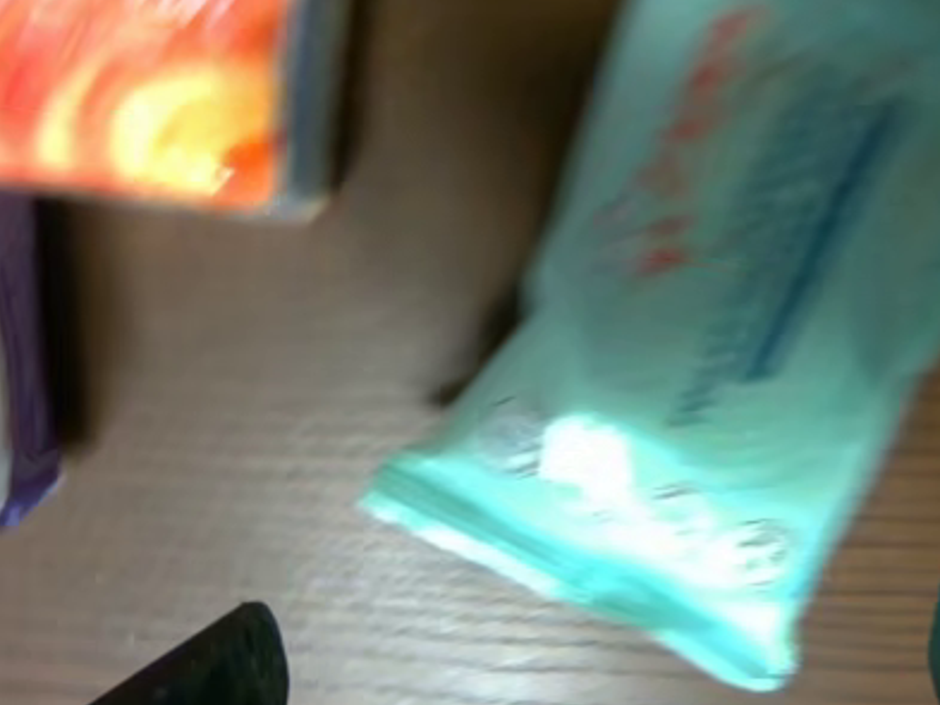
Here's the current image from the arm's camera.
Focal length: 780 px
The lateral shift required before the jaws line up with the green packet is 0.038 m to the right.
In the gripper's own frame, the green packet's up/down displacement from the approach line is 0.057 m up.
